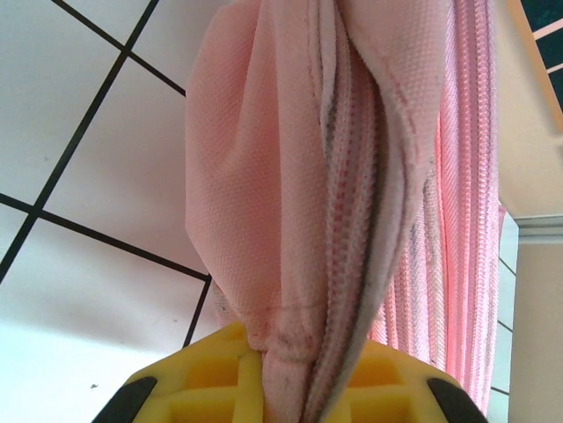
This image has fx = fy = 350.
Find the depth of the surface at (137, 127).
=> Approx. 19.4 centimetres.
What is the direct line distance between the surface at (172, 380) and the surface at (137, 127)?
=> Approx. 16.4 centimetres.
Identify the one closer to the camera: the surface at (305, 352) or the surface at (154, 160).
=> The surface at (305, 352).
